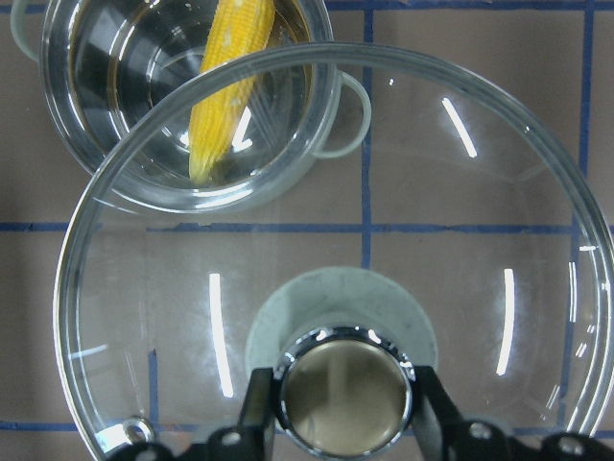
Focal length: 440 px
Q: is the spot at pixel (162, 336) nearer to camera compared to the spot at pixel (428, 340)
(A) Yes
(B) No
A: (B)
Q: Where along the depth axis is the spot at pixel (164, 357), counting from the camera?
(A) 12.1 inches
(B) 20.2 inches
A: (B)
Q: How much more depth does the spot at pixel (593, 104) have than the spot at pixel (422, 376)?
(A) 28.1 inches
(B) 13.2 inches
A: (B)
